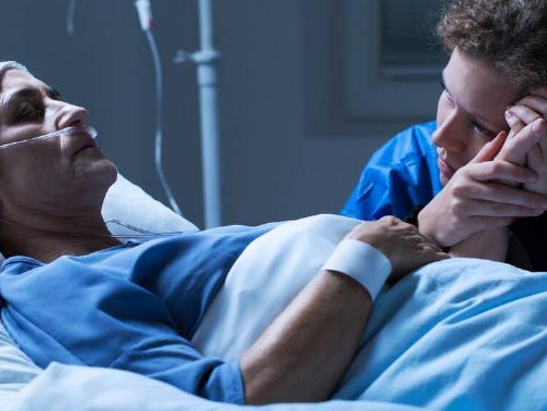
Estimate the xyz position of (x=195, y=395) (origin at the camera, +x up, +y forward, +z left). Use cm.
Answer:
(-20, 102, 8)

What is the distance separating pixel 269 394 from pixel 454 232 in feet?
1.89

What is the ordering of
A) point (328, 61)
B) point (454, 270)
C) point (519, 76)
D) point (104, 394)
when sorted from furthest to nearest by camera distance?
1. point (328, 61)
2. point (519, 76)
3. point (454, 270)
4. point (104, 394)

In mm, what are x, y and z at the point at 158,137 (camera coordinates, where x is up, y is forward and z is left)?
(196, 2769, 330)

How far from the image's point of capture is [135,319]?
1.14 metres

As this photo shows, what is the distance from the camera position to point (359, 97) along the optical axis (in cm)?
321

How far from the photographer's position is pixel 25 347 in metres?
1.18

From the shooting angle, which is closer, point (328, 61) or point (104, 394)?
point (104, 394)

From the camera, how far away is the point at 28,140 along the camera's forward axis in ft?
5.06

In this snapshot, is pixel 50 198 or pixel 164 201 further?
pixel 164 201

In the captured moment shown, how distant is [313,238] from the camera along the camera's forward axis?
4.04 ft

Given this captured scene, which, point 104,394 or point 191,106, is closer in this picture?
point 104,394

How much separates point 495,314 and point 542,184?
478 mm

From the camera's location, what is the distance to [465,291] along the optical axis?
3.70 ft

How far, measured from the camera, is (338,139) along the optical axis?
320cm

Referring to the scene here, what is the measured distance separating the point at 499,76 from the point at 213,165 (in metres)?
1.11

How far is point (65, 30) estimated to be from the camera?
3.03 metres

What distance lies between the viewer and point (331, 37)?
320 cm

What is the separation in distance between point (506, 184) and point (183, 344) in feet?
2.04

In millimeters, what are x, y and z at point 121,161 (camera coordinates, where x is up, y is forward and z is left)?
(149, 3250, 515)

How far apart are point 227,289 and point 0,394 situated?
1.02 ft

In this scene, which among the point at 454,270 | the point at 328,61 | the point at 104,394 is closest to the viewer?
the point at 104,394

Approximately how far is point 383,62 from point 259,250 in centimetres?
224
